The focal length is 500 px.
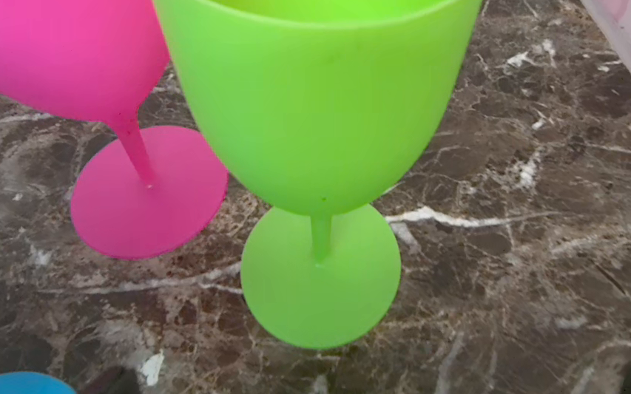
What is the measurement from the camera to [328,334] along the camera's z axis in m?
0.23

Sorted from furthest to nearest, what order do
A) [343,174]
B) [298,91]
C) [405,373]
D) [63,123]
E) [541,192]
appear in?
1. [63,123]
2. [541,192]
3. [405,373]
4. [343,174]
5. [298,91]

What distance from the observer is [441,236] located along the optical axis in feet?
0.82

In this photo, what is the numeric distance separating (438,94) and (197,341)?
15.8cm

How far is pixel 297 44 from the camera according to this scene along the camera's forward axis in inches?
3.45

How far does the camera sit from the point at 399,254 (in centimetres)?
24.5

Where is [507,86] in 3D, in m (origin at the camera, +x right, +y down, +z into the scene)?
(0.126, -0.067, 0.304)

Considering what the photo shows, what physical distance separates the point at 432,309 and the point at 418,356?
2.1 centimetres

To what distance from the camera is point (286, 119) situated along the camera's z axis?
10.6cm

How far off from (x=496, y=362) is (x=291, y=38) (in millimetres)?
180

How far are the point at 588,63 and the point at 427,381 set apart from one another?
0.23 metres

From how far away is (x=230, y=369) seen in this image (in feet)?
0.73

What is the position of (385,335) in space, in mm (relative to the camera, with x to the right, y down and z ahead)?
(32, 55, 227)

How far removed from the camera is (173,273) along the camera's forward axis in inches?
9.68

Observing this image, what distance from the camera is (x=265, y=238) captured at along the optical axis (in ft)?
0.82

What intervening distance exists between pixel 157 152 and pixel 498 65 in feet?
0.71

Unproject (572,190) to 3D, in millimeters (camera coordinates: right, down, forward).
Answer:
(142, -3, 261)

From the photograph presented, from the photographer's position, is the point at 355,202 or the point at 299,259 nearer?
the point at 355,202

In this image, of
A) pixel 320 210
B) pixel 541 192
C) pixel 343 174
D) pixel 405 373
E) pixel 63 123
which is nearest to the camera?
pixel 343 174

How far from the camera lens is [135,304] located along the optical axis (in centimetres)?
23.9

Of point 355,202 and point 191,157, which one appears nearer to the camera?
point 355,202

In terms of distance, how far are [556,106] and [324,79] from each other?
25.2 cm
